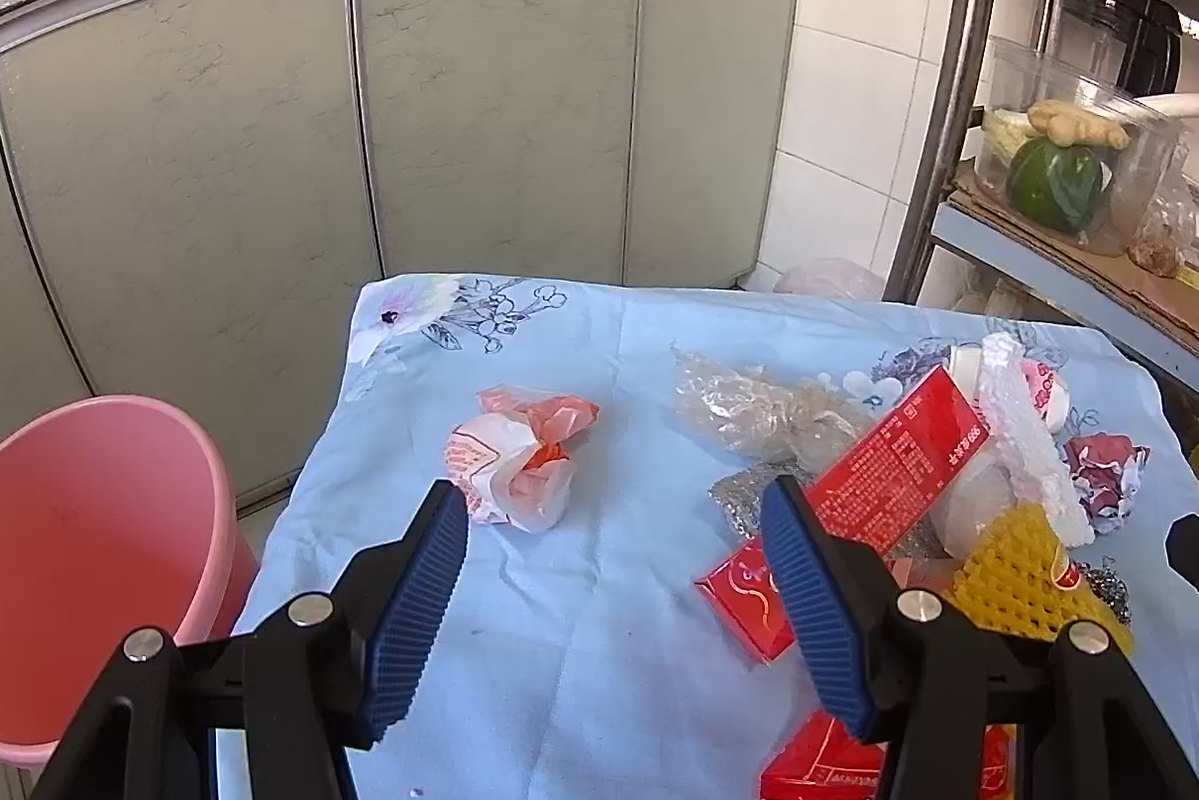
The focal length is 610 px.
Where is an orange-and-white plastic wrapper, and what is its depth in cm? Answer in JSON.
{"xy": [509, 461], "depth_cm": 22.0}
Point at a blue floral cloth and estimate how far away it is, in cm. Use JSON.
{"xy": [564, 783], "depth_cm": 16.1}
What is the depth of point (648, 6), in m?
0.76
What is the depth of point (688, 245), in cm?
109.3
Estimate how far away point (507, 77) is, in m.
0.69
